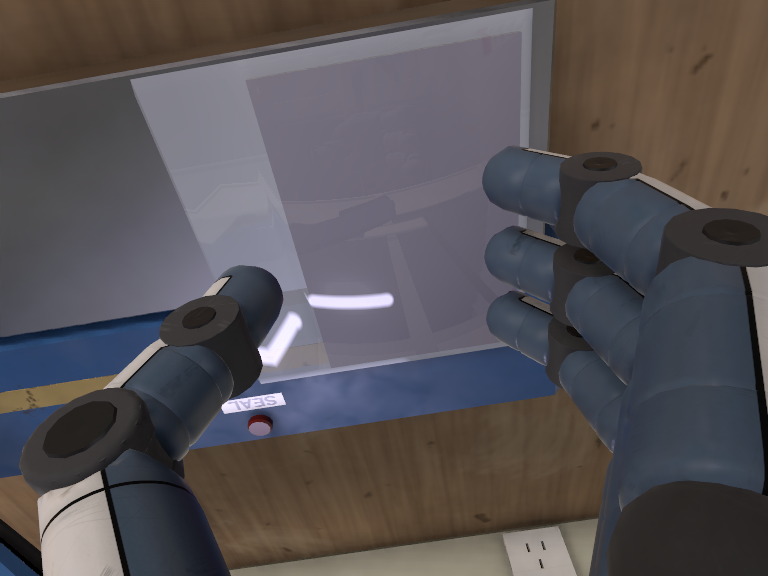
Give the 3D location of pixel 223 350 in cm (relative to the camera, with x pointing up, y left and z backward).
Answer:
(-1.5, 3.8, -10.8)

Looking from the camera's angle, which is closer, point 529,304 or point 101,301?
point 529,304

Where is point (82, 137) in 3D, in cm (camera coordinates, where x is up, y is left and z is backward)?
(6.3, 12.7, -19.6)

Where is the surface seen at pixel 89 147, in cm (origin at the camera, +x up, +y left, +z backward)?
(6.0, 12.6, -19.8)

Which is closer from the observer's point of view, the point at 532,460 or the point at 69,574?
the point at 69,574

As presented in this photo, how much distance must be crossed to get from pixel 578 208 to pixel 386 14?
0.169 metres

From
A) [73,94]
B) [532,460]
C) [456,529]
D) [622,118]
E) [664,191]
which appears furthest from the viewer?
[456,529]

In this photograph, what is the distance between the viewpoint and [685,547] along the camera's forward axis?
0.037 meters

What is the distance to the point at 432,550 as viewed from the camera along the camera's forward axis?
0.504 m

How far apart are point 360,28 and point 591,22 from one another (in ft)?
0.431

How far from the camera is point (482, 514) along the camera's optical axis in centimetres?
49.4

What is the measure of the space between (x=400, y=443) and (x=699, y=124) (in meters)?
0.325

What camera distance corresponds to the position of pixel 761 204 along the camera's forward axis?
30.3 cm

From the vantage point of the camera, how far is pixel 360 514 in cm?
47.9

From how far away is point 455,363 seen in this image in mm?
283

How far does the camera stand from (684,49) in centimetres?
24.7

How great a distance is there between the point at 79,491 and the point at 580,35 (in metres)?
0.277

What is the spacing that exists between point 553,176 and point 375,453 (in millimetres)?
369

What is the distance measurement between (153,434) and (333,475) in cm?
37.9

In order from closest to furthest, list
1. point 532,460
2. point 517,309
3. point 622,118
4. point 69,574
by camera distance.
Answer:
point 69,574, point 517,309, point 622,118, point 532,460

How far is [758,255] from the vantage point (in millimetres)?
65

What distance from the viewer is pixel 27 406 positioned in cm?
28.1

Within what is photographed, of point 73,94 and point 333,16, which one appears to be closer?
point 73,94
